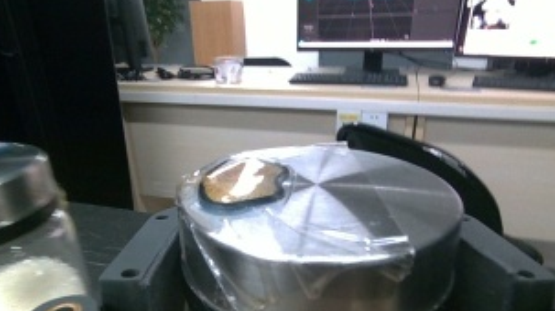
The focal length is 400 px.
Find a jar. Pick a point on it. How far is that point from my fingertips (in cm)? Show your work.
Where the fingertips would meet: at (305, 232), depth ≈ 11.2 cm
Jar: at (321, 222), depth ≈ 7.5 cm
Ahead = object depth - fingertip depth = 7.5 - 11.2 = -3.7 cm
Right of the fingertips ≈ 0.0 cm
Down from the fingertips ≈ -0.4 cm
Total distance = √(ahead² + right² + down²) = √((-3.7)² + 0.0² + (-0.4)²) = 3.7 cm
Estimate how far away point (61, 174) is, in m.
1.441
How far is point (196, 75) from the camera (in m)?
1.704
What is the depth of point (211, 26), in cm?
377.5
